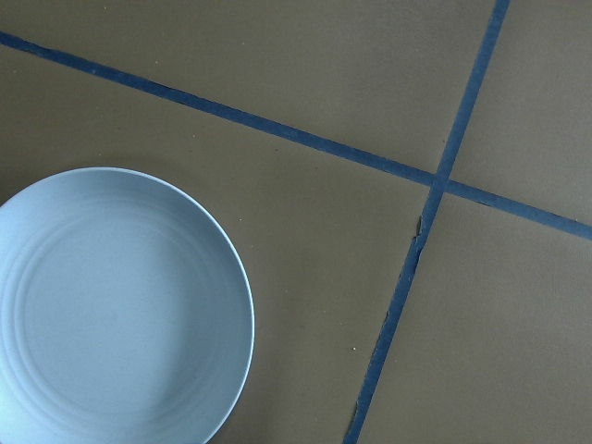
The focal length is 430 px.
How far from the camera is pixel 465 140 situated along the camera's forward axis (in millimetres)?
325

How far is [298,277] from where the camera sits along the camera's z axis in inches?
12.94

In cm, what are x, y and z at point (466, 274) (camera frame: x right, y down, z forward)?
(12.8, 4.1, 32.3)

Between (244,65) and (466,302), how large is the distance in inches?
9.84

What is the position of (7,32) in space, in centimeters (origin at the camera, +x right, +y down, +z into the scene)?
(-23.5, -15.3, 34.6)

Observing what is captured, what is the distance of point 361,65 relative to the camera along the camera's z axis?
13.02 inches

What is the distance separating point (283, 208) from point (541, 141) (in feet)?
0.66

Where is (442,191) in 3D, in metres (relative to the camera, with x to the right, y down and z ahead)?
(0.111, -0.022, 0.325)

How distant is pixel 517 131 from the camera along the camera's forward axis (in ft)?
1.06

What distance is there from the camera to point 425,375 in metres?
0.32

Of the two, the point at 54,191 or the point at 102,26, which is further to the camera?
the point at 102,26

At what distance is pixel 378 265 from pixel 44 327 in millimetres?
259

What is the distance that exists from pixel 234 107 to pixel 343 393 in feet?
0.77

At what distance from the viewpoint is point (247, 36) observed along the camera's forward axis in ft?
1.10

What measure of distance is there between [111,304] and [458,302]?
26.4cm

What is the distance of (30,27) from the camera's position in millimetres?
345

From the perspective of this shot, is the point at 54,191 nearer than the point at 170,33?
Yes

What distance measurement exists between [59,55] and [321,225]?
0.25 m

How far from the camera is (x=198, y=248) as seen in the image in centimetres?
32.2

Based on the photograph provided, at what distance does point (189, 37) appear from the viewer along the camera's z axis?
338 mm
